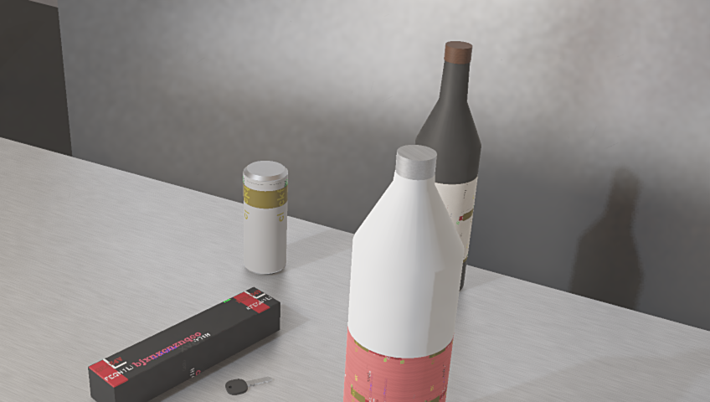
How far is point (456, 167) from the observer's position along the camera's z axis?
0.985m

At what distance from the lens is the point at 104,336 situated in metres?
0.953

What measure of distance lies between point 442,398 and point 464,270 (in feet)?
1.145

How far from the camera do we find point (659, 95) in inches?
47.23

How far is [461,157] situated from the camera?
98.2 cm

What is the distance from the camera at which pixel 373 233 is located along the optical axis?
0.669 metres

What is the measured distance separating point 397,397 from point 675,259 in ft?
2.368

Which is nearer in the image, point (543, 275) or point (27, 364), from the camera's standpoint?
point (27, 364)

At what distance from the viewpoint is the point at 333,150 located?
4.796ft

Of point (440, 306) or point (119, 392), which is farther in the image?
point (119, 392)

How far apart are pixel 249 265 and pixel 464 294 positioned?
0.264 meters

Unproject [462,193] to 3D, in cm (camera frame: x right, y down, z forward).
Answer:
(12.3, -0.8, 100.4)

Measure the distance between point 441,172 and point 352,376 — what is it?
33.4cm

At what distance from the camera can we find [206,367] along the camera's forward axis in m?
0.908

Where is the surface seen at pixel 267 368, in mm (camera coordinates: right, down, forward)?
(-91, 174, 919)

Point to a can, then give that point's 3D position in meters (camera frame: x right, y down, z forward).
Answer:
(264,217), at (-0.107, 0.019, 1.044)

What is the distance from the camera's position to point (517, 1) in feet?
4.050

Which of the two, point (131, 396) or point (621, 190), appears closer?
point (131, 396)

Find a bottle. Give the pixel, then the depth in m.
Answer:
[403,290], 0.661 m
